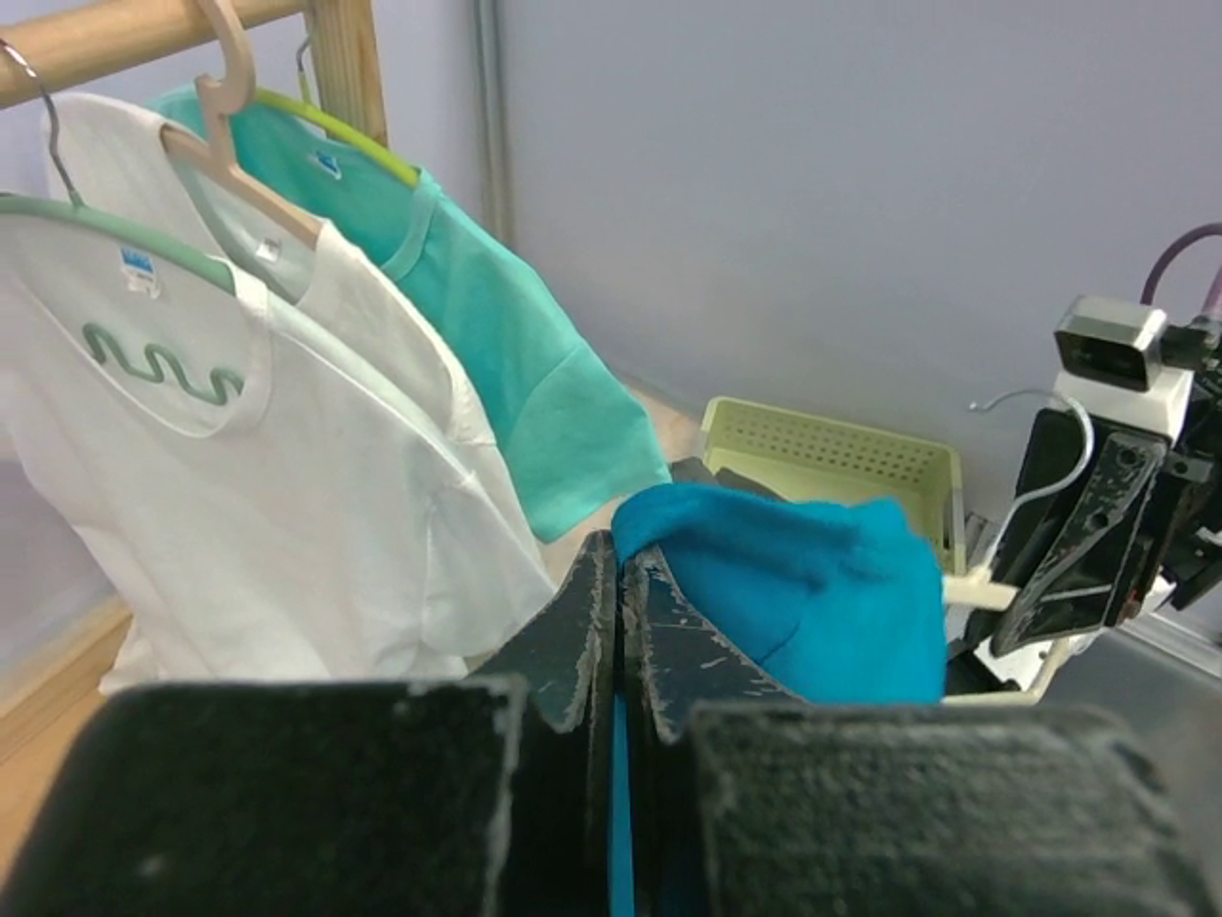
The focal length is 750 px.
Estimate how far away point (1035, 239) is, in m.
0.679
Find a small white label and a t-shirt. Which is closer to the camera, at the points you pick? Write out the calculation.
Small white label: pixel (138, 266), depth ~ 39.2 cm
T-shirt: pixel (579, 444), depth ~ 53.8 cm
Comparison: 39.2 < 53.8
Closer: small white label
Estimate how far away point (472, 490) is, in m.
0.396
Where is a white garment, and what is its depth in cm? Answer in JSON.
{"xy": [287, 533], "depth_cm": 50.7}
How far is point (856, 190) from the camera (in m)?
0.752
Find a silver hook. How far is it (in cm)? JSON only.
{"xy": [73, 195], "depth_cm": 36.2}
